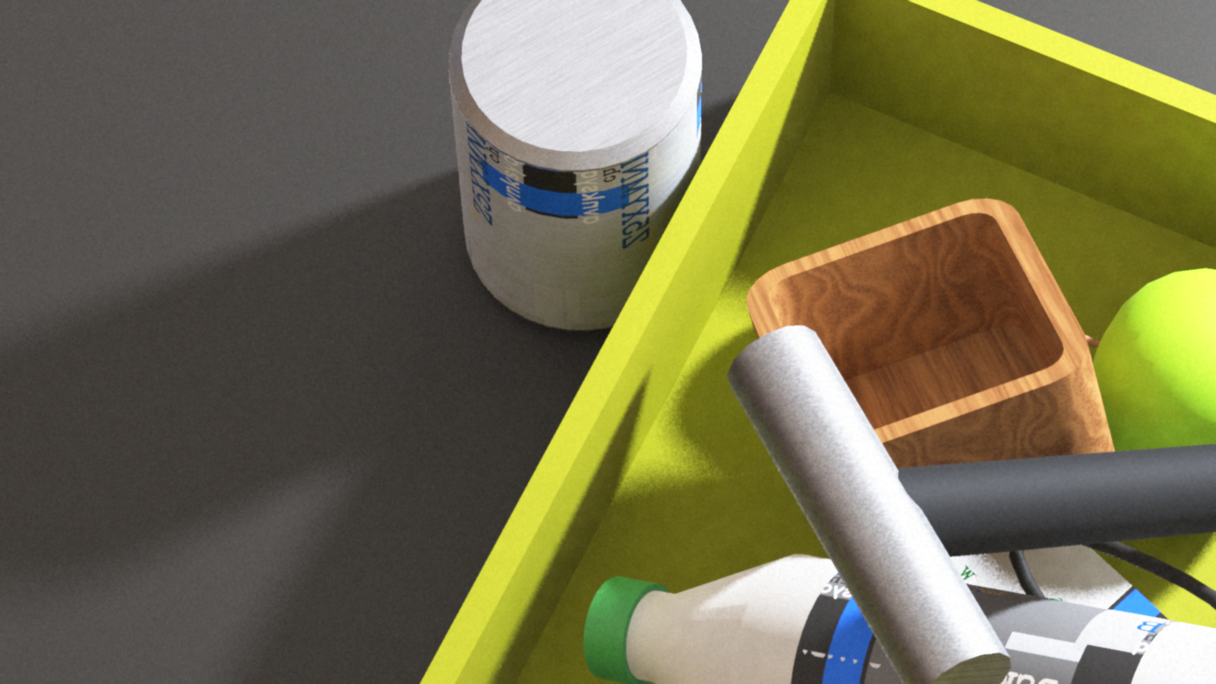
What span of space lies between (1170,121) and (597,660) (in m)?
0.24

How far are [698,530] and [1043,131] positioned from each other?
0.17m

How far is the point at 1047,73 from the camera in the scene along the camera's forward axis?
1.24m

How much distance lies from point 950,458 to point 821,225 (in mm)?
166

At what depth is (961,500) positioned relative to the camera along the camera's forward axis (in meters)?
1.07

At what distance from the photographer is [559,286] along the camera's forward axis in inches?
49.02

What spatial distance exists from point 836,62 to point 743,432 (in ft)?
0.41

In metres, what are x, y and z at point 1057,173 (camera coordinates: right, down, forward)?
(0.141, -0.053, 1.287)

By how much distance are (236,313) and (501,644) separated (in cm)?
16.4

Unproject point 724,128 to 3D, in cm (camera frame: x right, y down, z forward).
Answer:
(3.5, -6.4, 122.1)

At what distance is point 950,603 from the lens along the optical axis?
103.4 centimetres

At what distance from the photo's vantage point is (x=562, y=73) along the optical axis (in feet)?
3.90

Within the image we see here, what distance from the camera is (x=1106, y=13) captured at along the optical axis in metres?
1.32

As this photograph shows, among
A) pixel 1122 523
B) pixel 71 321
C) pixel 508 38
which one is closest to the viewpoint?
pixel 1122 523

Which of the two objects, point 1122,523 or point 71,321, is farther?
point 71,321

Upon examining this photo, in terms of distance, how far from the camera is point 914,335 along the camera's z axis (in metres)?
1.22

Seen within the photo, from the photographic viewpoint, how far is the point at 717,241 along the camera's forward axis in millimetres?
1237

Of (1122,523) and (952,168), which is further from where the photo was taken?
(952,168)

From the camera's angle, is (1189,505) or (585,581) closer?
(1189,505)

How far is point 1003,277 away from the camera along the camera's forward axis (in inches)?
47.81

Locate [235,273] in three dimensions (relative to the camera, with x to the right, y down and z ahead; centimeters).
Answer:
(-11.7, -2.1, 128.6)

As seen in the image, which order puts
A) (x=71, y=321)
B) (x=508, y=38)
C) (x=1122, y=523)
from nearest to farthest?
(x=1122, y=523) < (x=508, y=38) < (x=71, y=321)
